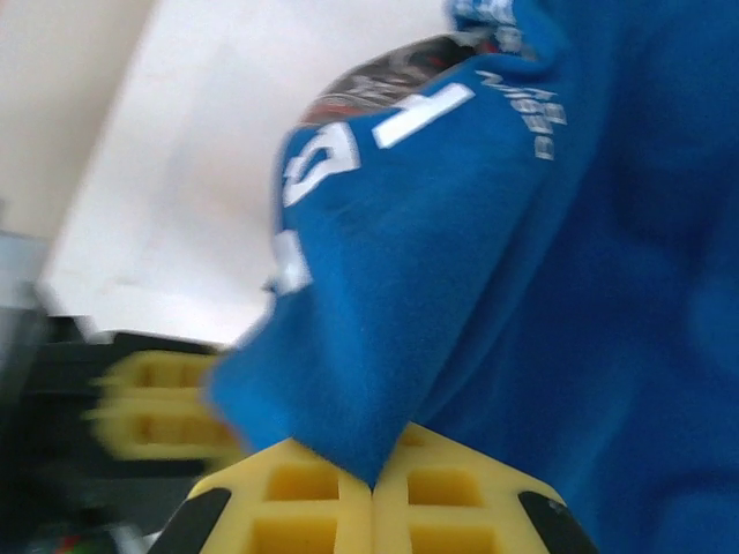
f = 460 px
Any idea how far point <334, 47> is from the t-shirt at pixel <462, 290>? -> 12.6 inches
Any idea how far point <74, 384> is from point <237, 276>? -> 9.0 inches
Any idea how far point <349, 350> is from point <733, 298>? -> 6.9 inches
